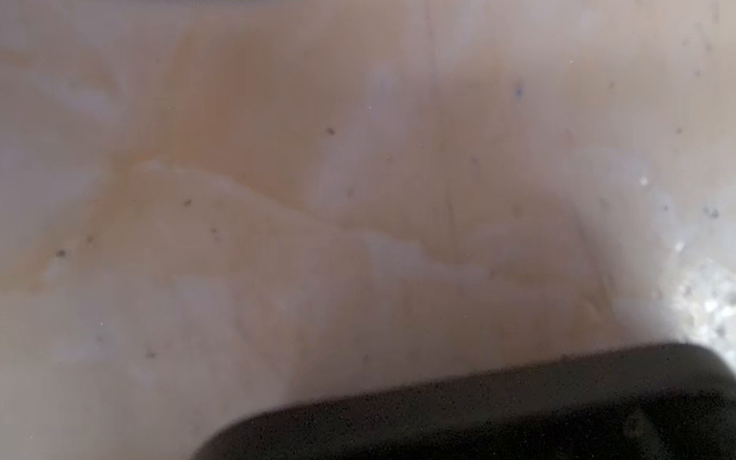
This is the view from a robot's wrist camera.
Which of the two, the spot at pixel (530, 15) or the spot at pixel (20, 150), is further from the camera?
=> the spot at pixel (20, 150)
